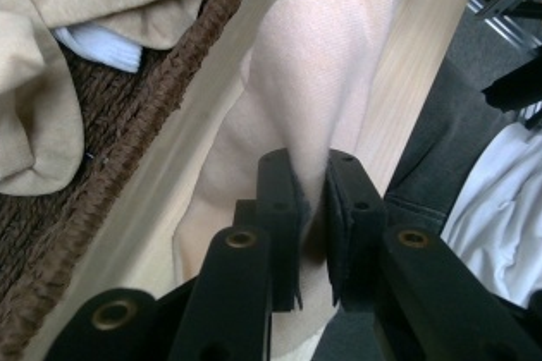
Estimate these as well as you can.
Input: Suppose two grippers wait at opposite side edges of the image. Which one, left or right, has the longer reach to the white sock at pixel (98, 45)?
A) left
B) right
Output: B
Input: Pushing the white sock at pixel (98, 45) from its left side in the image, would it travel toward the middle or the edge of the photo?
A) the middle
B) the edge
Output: A
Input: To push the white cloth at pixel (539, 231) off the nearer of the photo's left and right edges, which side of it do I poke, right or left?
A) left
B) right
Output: A
